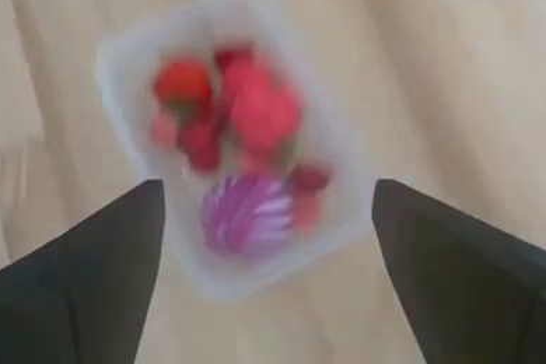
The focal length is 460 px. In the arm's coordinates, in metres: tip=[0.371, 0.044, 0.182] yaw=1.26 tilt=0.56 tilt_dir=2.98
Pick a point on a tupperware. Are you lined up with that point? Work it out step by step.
Tupperware: at (114, 72)
Where the gripper would land: (276, 200)
Offset right in the image ≈ -0.101 m
Offset up in the image ≈ 0.080 m
Image right, in the arm's axes = (cos(yaw), sin(yaw)) = (cos(1.26), sin(1.26)) = (0.306, 0.952)
Image up, in the arm's axes = (-sin(yaw), cos(yaw)) = (-0.952, 0.306)
Move = offset right × image right + offset up × image up = -0.101 × (0.306, 0.952) + 0.080 × (-0.952, 0.306) = (-0.107, -0.072) m
Target = tip + move = (0.371, 0.044) + (-0.107, -0.072) = (0.264, -0.028) m
Length of the move = √((-0.107)² + (-0.072)²) = 0.129 m
Lined up (within 0.02 m)? 0.129 ≥ 0.02, so no
